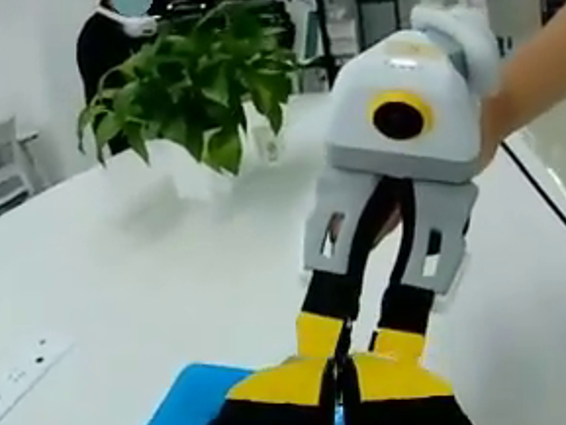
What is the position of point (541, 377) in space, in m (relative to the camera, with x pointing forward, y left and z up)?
(0.257, -0.194, -0.134)

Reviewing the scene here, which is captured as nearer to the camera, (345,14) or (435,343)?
(435,343)

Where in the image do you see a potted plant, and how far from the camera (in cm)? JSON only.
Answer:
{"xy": [190, 81], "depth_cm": 59.3}

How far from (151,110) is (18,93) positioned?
2.85 m

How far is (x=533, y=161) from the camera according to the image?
65.1cm

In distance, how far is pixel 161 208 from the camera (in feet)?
2.45

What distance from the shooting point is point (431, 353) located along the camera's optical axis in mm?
319

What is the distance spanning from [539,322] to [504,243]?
147 mm

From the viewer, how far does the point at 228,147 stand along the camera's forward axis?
650mm

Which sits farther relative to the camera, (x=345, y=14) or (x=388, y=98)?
(x=345, y=14)

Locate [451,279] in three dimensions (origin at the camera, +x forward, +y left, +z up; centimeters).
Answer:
(17.5, -7.5, -3.2)

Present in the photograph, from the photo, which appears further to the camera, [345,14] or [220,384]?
[345,14]

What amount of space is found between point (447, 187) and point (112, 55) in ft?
4.68

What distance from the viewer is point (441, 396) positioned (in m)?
0.08

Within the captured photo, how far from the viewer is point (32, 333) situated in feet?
1.37

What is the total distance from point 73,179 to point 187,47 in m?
0.63

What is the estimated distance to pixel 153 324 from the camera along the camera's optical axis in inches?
16.68

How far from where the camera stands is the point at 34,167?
8.377ft
